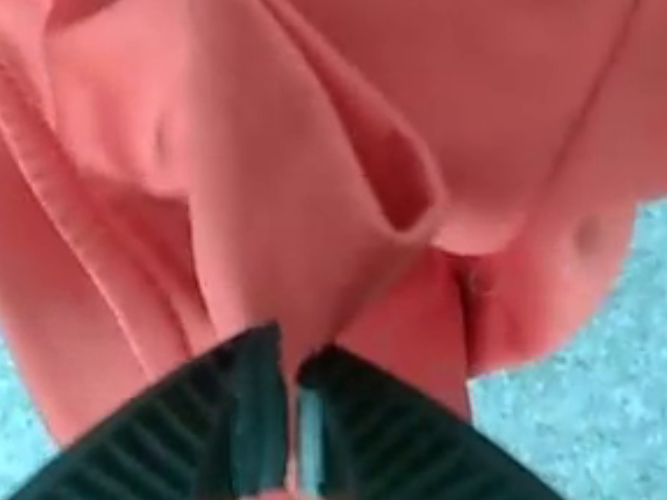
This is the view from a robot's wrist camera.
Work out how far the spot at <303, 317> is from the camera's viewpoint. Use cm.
13.9 cm.
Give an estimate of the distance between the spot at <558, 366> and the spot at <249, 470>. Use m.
0.098 m.
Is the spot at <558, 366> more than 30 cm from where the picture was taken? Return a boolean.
False
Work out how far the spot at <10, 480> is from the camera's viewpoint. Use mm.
221 mm.
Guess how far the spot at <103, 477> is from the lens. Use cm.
10.3 cm.
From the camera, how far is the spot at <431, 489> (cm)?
10.3 cm.
